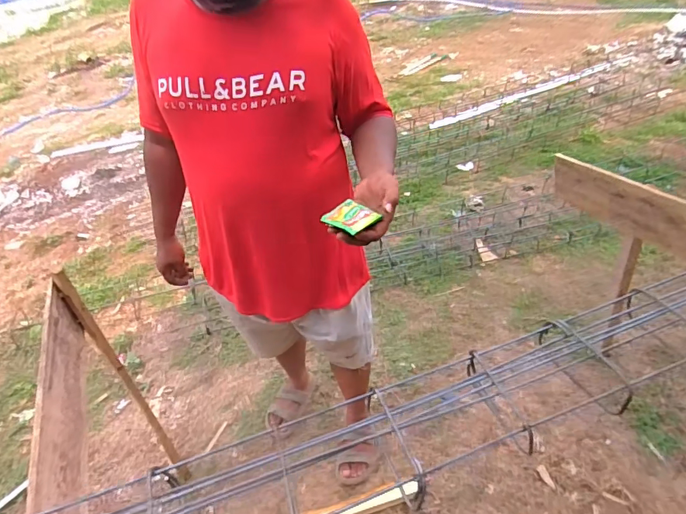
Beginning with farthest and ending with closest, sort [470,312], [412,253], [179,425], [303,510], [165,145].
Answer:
[412,253] → [470,312] → [179,425] → [303,510] → [165,145]

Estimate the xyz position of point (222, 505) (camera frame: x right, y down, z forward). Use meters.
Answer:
(-0.397, 0.819, 1.508)

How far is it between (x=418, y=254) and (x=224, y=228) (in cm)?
152.4

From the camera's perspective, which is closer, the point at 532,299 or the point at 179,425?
the point at 179,425

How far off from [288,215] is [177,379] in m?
1.300

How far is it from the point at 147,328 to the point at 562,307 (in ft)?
6.274

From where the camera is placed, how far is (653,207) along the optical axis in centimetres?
130.5

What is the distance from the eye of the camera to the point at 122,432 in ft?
5.800

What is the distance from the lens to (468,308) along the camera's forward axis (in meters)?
2.073

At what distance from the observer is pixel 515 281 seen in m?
2.176

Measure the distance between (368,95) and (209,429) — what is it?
1.365 m

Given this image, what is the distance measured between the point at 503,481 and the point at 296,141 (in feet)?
4.065

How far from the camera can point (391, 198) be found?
780mm

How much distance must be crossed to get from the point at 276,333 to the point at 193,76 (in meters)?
0.726

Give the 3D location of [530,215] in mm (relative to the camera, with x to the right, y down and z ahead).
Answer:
(986, -220, 2412)

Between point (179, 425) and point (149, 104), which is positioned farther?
point (179, 425)

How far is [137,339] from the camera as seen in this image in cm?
215.7

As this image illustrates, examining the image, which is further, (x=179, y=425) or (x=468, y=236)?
(x=468, y=236)

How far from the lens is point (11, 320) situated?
2.299m

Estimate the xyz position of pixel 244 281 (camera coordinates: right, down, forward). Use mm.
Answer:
(-226, 57, 1053)

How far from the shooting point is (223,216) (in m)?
0.948

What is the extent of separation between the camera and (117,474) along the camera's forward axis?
1.627 meters

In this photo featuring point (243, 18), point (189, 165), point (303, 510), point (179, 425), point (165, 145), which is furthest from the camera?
point (179, 425)
